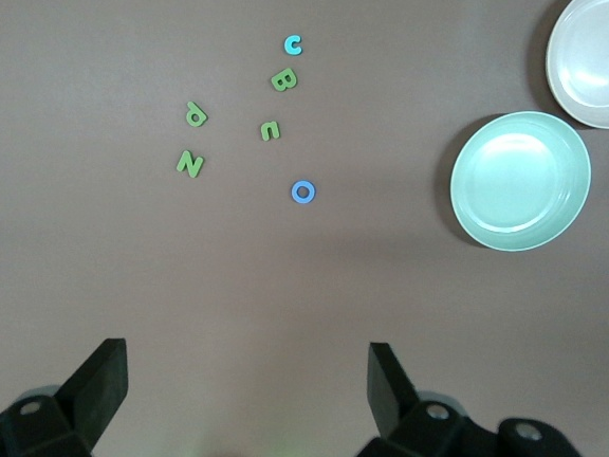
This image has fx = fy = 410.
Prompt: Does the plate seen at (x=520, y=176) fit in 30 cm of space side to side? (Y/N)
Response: Y.

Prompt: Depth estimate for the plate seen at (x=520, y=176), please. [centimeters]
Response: 59.1 cm.

